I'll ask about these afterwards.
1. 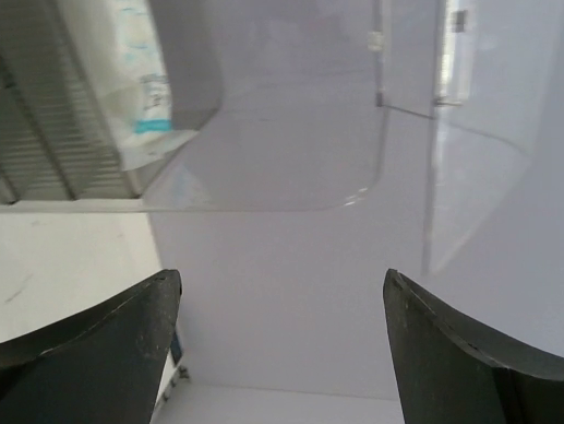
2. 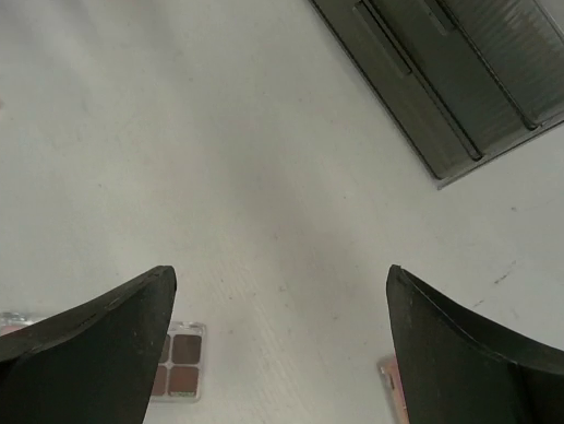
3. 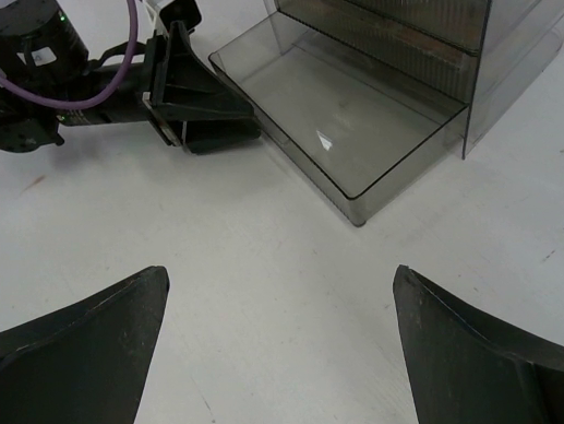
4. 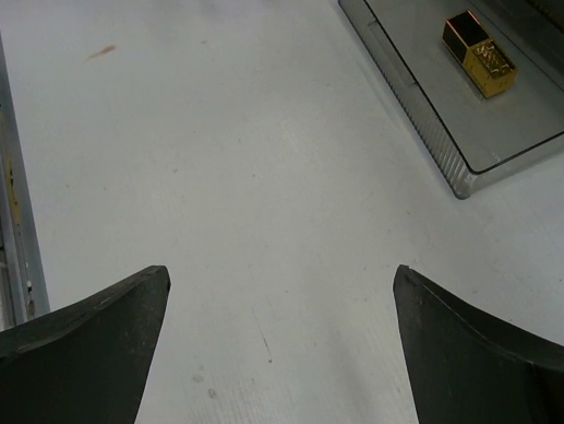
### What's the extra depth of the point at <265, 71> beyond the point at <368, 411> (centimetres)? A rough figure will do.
13 centimeters

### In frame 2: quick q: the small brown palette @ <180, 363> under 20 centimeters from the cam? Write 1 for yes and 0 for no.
0

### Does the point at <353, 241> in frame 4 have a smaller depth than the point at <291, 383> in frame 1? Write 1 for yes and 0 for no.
1

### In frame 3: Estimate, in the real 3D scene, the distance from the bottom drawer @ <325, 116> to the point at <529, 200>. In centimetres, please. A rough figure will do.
21 centimeters

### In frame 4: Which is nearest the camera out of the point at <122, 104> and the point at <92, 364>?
The point at <92, 364>

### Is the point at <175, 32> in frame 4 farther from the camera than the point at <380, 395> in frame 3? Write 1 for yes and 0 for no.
1

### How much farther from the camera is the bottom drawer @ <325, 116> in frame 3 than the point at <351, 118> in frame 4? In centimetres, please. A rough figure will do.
7 centimeters

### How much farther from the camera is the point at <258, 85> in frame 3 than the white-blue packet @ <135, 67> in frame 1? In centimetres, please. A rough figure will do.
20 centimeters

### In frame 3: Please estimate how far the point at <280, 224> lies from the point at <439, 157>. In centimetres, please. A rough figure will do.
15 centimeters

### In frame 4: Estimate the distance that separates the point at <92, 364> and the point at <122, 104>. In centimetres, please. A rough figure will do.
37 centimeters

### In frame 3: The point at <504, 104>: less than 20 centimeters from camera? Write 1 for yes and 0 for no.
0

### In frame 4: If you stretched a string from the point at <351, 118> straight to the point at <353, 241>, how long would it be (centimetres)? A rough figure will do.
11 centimeters

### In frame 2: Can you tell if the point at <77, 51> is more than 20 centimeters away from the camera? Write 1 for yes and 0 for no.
1

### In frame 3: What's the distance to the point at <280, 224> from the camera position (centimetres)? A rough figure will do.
39 centimeters

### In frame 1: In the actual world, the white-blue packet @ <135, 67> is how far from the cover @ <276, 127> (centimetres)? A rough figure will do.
12 centimeters

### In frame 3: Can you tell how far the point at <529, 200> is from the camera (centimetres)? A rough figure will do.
34 centimeters

